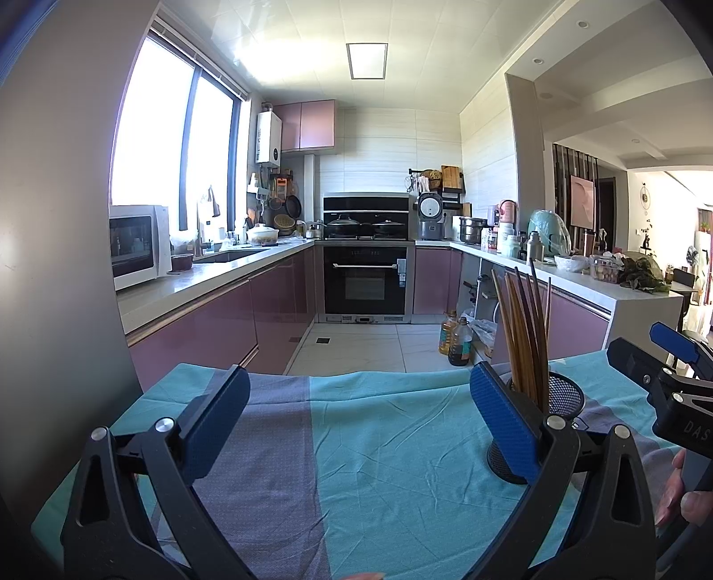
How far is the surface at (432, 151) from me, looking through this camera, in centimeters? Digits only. 253.3
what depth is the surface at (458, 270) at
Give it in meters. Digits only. 2.191
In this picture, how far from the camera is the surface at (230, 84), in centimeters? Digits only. 151.9
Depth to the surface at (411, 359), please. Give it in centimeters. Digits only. 182.5
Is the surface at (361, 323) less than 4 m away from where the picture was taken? Yes
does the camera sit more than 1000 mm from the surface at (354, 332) Yes
